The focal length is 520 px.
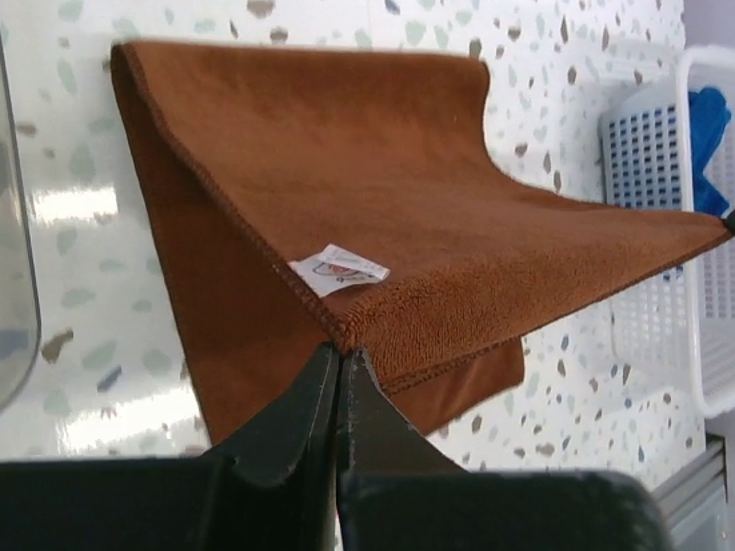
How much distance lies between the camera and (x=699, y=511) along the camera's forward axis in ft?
2.309

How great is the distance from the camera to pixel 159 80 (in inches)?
11.67

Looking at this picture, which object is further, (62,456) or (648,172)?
(648,172)

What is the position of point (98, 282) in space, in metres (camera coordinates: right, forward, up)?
(-0.151, 0.290, -0.004)

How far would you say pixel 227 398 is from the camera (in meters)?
0.330

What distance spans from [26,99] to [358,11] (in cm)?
23.0

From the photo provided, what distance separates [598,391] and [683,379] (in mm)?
96

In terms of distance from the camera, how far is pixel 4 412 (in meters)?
0.267

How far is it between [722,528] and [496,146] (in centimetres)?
68.1

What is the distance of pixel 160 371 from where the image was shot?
311 millimetres

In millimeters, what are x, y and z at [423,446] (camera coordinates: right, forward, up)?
(8, 78, -26)

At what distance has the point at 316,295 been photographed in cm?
15.8

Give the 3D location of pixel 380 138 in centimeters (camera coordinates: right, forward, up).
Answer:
(1.0, 38.9, 10.3)

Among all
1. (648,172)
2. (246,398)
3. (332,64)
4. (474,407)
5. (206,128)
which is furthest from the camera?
(648,172)

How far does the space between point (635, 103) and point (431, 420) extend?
0.367 m

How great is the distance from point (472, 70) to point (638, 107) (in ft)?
0.631

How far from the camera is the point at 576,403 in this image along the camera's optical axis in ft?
1.796

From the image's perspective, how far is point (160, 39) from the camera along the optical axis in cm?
30.4

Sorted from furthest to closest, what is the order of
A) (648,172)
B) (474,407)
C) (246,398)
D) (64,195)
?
(648,172), (474,407), (246,398), (64,195)

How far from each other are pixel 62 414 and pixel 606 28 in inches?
24.26

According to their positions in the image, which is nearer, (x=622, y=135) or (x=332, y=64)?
(x=332, y=64)

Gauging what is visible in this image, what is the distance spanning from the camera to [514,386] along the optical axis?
479 mm

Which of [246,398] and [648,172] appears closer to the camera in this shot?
[246,398]
